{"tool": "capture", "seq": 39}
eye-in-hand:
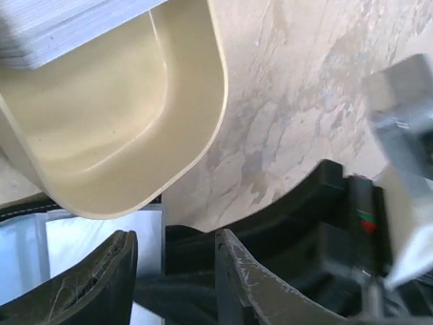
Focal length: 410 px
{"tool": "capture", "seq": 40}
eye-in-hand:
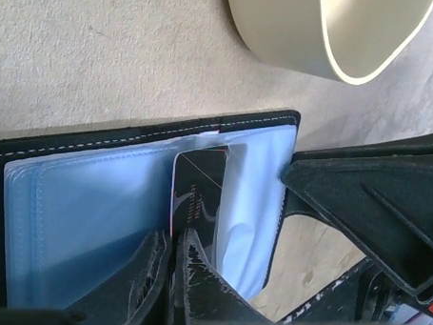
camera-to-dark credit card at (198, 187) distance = 15.9 centimeters
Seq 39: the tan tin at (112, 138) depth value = 20.8 centimeters
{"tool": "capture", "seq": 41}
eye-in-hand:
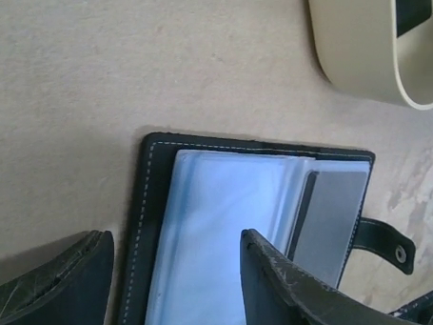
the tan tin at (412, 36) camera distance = 23.4 centimeters
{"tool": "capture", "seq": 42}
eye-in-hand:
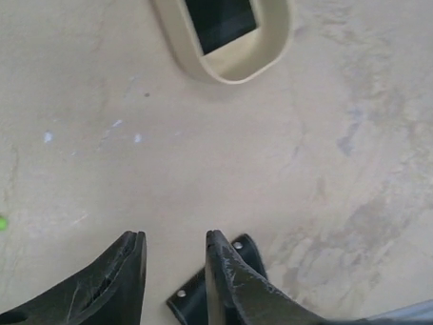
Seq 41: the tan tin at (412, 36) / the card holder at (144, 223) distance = 18.4 centimeters
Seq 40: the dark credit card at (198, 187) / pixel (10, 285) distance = 7.4 centimeters
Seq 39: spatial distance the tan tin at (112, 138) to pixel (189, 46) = 6.1 centimeters
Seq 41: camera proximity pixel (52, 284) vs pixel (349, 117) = pixel (52, 284)
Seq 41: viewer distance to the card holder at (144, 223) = 15.3 centimeters
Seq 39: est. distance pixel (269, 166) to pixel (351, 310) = 18.4 centimeters
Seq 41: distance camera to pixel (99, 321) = 12.1 centimeters
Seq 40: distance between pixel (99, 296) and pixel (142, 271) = 1.7 centimeters
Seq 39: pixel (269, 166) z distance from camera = 33.0 centimeters
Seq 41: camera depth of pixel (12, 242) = 12.9 centimeters
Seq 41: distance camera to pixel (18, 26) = 11.4 centimeters
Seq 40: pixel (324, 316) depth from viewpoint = 33.0 centimeters
